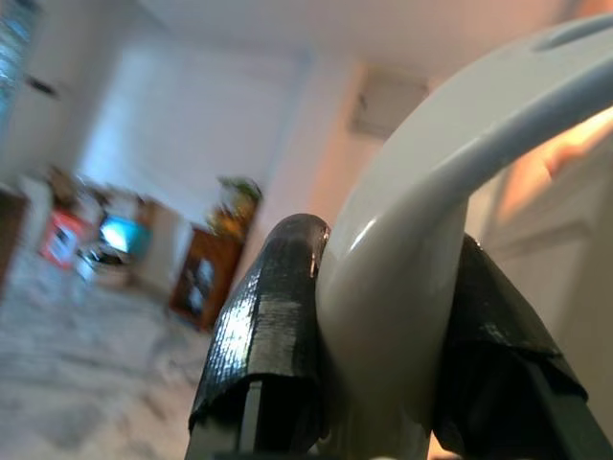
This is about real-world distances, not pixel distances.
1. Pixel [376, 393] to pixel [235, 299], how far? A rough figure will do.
0.03 m.
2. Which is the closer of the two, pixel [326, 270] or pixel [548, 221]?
Pixel [326, 270].
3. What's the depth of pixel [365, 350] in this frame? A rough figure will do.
0.06 m.
